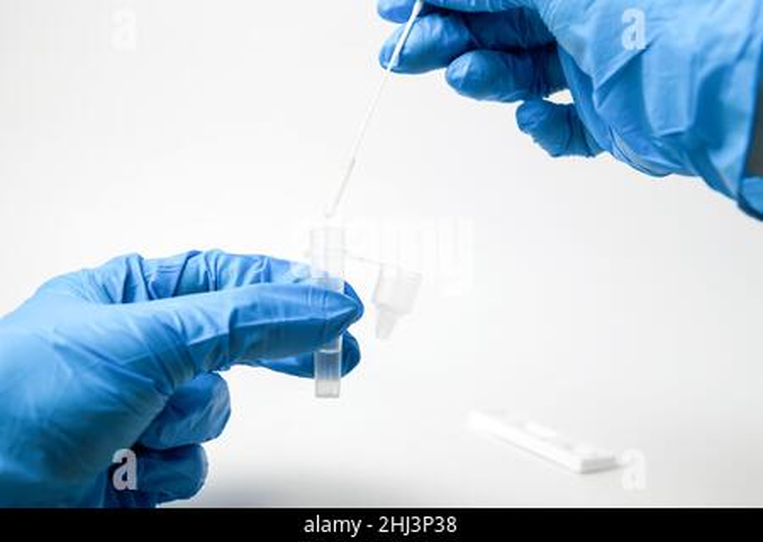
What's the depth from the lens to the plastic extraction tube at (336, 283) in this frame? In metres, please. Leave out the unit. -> 0.431
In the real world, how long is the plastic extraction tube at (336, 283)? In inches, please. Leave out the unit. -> 2.3
